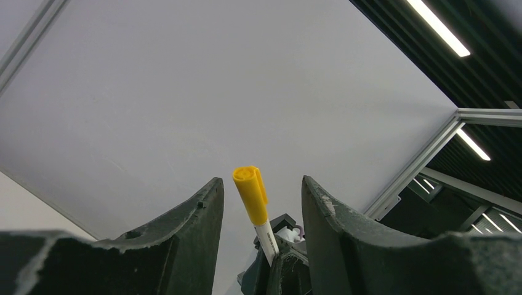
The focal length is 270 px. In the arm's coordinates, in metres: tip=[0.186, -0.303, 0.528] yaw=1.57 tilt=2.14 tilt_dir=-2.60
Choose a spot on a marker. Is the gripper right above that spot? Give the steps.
Marker: pixel (247, 178)
Going straight down, the gripper lands at: (245, 201)
Offset right in the picture ≈ -0.009 m
Offset up in the picture ≈ -0.018 m, after correcting for the viewing angle (in raw pixels, the point is above the landing spot)
Picture right, in the arm's axes = (cos(yaw), sin(yaw)) = (cos(1.57), sin(1.57)) = (0.001, 1.000)
Picture up, in the arm's axes = (-sin(yaw), cos(yaw)) = (-1.000, 0.001)
Move = offset right × picture right + offset up × picture up = -0.009 × (0.001, 1.000) + (-0.018) × (-1.000, 0.001) = (0.018, -0.009) m
Target = tip + move = (0.186, -0.303) + (0.018, -0.009) = (0.204, -0.312) m
Distance to move = √(0.018² + (-0.009)²) = 0.02012 m
Lined up (within 0.02 m)? 0.02012 ≥ 0.02, so no
